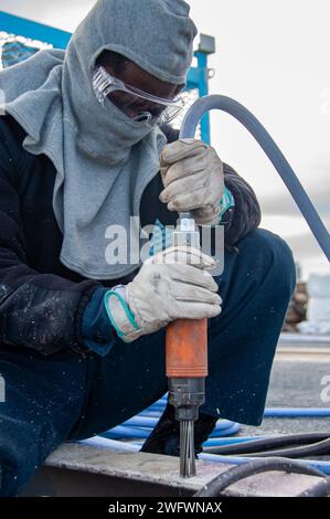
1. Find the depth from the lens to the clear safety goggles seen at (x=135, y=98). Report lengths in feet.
5.2 ft.
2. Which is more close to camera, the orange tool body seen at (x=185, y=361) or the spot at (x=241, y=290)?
The orange tool body seen at (x=185, y=361).
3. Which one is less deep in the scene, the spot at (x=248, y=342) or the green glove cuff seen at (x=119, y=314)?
The green glove cuff seen at (x=119, y=314).
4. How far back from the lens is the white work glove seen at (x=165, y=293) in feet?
4.6 ft.
